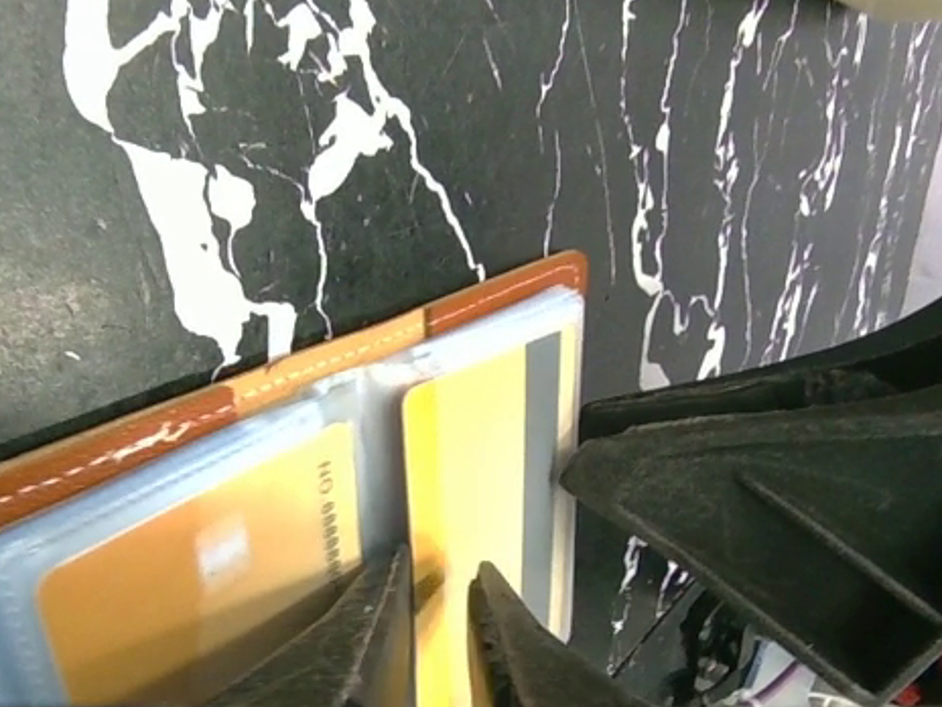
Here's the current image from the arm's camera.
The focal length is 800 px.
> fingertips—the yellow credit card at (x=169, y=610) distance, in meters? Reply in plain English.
The straight-line distance between the gripper tips and the yellow credit card at (x=169, y=610) is 0.054 meters.
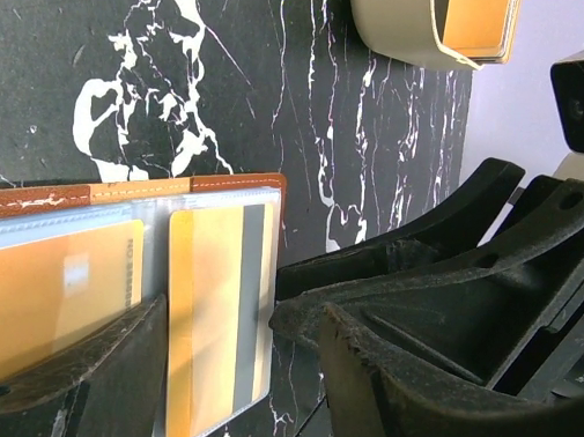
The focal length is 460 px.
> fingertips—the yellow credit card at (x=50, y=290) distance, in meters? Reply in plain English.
The straight-line distance between the gripper tips and the yellow credit card at (x=50, y=290) is 0.061 meters.
